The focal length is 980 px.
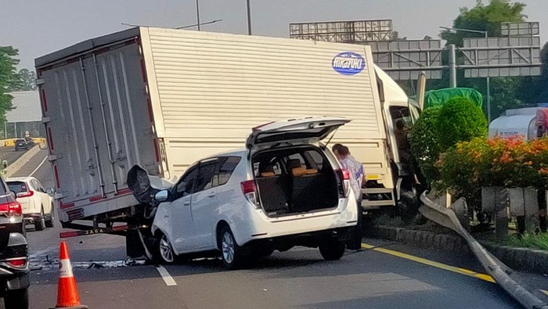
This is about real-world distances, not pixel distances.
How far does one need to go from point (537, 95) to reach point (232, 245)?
7087 centimetres

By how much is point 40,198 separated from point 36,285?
15.2m

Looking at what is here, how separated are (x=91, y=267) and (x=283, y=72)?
468cm

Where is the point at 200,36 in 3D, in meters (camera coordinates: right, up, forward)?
(-1.15, 1.85, 15.41)

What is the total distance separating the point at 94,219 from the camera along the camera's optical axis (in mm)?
15961

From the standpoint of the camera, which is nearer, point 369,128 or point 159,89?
point 159,89

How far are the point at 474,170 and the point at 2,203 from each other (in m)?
6.65

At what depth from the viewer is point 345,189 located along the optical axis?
1316cm

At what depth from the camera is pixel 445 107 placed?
53.5ft

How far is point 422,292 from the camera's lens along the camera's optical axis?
10.1 meters

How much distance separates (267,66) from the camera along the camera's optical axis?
53.9 ft

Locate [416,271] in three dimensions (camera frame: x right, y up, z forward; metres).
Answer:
(1.70, -1.40, 11.77)

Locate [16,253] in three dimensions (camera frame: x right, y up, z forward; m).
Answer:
(-2.41, -0.92, 9.20)

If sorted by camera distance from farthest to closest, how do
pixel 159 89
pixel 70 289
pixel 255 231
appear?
1. pixel 159 89
2. pixel 255 231
3. pixel 70 289

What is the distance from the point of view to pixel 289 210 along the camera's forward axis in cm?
1301

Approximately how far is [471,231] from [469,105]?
9.47 ft

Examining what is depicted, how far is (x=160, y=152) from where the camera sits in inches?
567

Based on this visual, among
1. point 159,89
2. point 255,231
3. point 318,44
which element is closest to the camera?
point 255,231

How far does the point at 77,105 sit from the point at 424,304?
8.23m

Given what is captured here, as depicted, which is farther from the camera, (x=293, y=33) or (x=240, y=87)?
(x=293, y=33)

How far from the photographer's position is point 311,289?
10.8 metres

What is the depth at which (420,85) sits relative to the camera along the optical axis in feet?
72.1

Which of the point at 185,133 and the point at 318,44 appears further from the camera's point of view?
the point at 318,44
